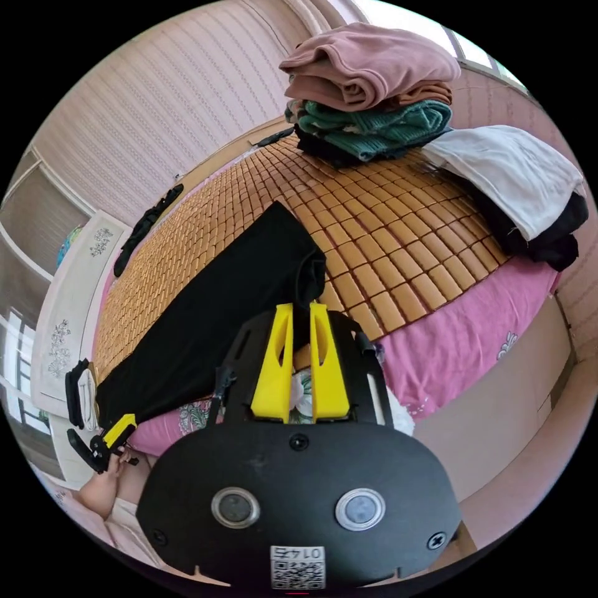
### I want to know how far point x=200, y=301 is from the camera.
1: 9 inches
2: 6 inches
1

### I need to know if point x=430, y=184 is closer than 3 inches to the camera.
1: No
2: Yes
1

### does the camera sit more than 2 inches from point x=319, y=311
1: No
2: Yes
2

